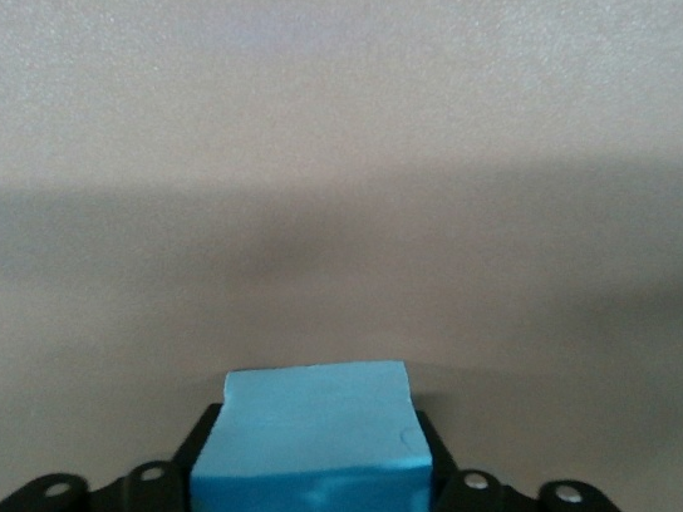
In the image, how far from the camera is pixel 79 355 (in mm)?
166

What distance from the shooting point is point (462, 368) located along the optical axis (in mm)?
167

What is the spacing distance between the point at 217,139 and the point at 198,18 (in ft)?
0.111

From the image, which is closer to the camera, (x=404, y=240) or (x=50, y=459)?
(x=404, y=240)

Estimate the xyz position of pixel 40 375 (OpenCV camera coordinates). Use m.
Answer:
(-0.104, 0.041, 0.168)

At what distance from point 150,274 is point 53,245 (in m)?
0.031

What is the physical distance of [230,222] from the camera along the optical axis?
15.3cm

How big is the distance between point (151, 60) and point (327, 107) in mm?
52

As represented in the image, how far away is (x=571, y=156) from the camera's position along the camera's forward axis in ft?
0.484

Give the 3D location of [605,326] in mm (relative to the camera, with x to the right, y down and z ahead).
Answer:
(90, 24, 163)

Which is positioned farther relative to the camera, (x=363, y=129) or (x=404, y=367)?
(x=404, y=367)

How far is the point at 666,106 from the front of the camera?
143 millimetres

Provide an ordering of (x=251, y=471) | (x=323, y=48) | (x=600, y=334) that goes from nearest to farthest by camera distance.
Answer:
(x=251, y=471), (x=323, y=48), (x=600, y=334)

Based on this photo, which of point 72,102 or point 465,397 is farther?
point 465,397

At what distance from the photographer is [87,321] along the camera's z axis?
0.162m

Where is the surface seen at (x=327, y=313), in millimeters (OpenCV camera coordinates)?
(-5, 19, 161)

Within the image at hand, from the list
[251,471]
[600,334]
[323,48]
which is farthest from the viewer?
[600,334]

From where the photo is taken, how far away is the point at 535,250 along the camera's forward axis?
15.5 cm

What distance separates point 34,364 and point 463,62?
0.561 ft

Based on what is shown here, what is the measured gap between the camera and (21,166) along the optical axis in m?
0.149

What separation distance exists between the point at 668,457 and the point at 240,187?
0.182 m

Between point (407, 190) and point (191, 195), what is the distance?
0.067 m

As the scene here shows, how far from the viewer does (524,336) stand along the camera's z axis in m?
0.164
